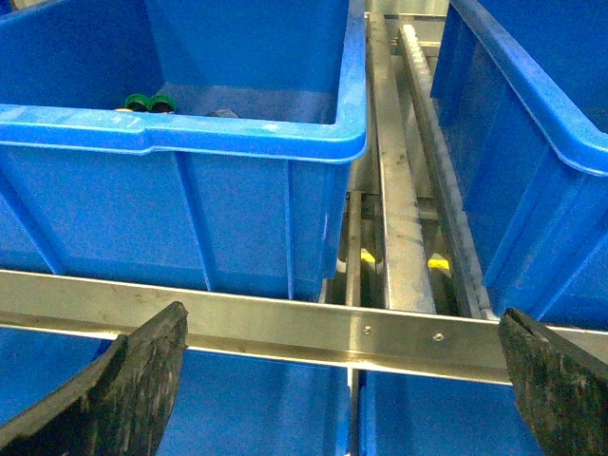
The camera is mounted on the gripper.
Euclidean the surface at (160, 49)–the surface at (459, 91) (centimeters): 47.1
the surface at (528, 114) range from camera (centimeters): 25.8
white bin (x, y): no white bin visible
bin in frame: yes
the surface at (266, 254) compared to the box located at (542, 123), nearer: box located at (542, 123)
